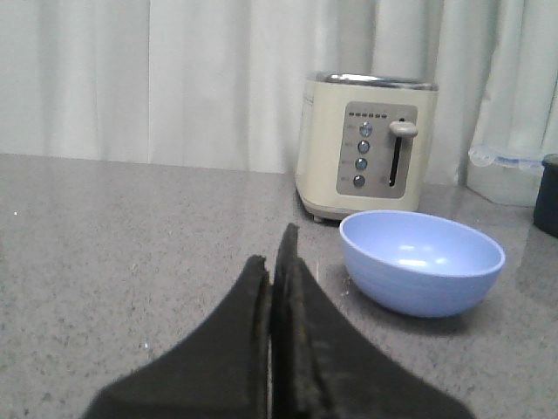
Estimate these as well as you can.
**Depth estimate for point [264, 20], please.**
It's about 70.8 centimetres away.

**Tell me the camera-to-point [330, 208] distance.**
Somewhere near 52.4 centimetres.

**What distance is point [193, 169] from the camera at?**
I'd say 76.8 centimetres.

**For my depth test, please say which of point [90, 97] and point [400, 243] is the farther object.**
Point [90, 97] is more distant.

